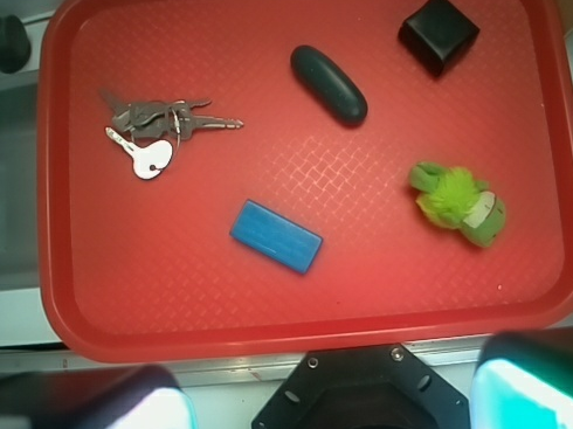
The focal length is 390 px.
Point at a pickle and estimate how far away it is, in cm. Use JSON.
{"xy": [329, 83], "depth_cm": 28.9}
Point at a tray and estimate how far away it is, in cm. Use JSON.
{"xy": [367, 295], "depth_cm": 29.4}
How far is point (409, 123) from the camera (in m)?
0.303
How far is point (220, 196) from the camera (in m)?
0.297
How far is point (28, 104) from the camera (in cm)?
31.0
